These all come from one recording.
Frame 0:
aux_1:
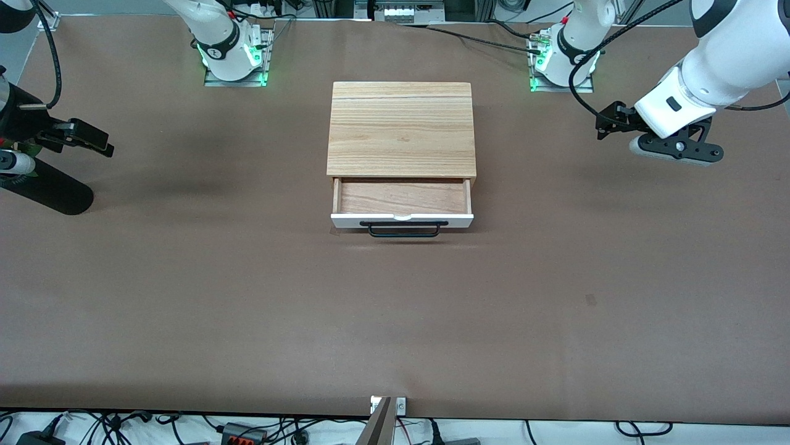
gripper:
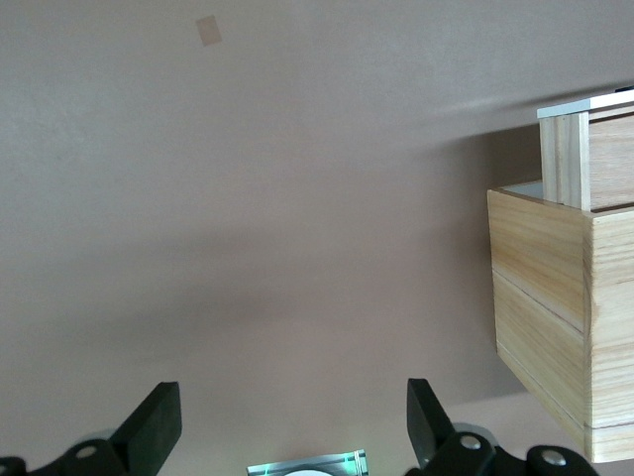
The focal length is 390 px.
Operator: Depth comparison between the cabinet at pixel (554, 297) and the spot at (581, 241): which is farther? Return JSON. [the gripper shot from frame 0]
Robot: {"estimate": "cabinet at pixel (554, 297)"}
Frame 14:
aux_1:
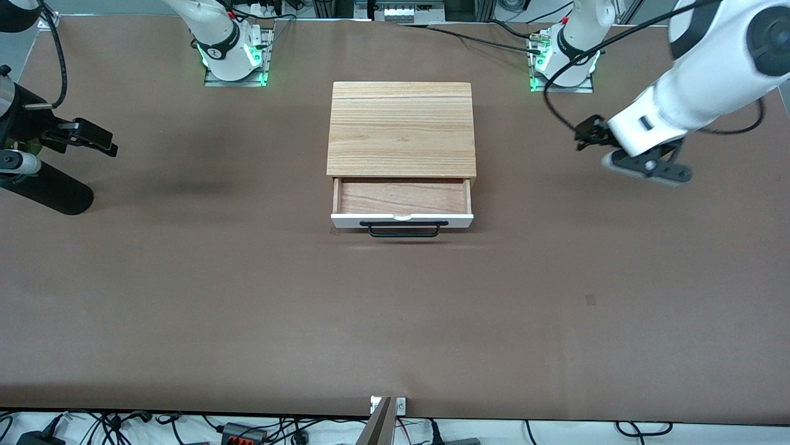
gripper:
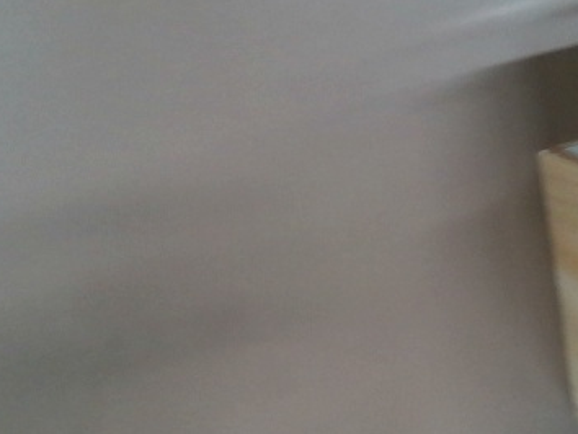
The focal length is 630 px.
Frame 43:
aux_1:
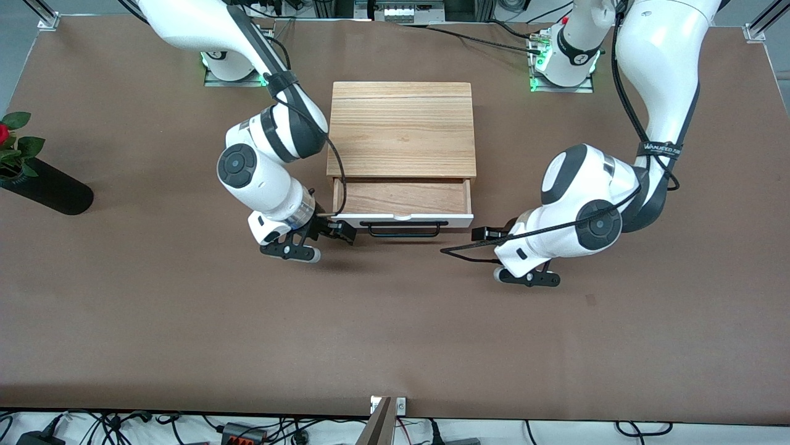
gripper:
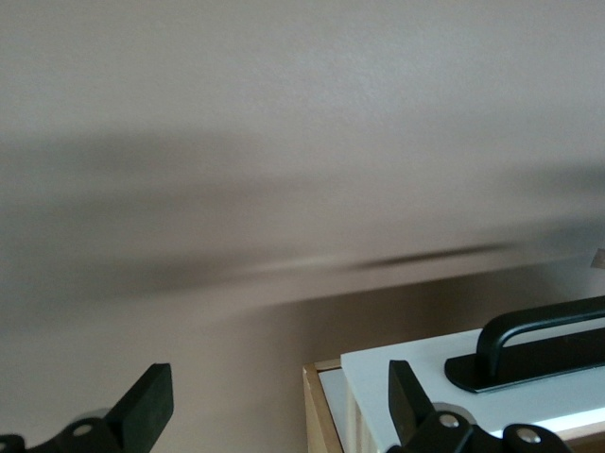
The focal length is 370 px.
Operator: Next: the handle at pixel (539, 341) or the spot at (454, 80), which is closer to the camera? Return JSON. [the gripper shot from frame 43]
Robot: {"estimate": "handle at pixel (539, 341)"}
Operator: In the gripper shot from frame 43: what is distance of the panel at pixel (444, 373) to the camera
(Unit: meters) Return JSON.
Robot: {"estimate_m": 0.222}
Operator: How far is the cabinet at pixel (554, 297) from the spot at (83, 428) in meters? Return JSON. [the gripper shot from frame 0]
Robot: {"estimate_m": 0.685}
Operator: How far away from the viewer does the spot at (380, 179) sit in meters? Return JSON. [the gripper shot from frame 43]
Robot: {"estimate_m": 0.328}
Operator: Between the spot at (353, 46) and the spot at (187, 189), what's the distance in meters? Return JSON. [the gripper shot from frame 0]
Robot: {"estimate_m": 0.277}
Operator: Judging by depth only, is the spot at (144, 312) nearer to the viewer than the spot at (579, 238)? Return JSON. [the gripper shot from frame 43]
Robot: {"estimate": true}
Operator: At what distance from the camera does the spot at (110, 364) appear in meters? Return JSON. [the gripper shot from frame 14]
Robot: {"estimate_m": 0.543}
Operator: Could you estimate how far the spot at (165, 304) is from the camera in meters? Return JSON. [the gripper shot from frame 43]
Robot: {"estimate_m": 0.323}
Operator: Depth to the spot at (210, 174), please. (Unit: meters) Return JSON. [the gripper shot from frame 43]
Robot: {"estimate_m": 0.297}
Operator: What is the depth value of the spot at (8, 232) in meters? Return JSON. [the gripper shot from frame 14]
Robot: {"estimate_m": 0.512}
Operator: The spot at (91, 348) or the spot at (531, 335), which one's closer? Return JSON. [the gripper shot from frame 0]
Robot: {"estimate": "spot at (531, 335)"}
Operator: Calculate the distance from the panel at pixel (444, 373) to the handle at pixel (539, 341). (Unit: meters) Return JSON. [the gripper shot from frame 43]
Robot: {"estimate_m": 0.070}
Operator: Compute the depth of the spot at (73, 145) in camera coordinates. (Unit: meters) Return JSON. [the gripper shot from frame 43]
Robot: {"estimate_m": 0.270}
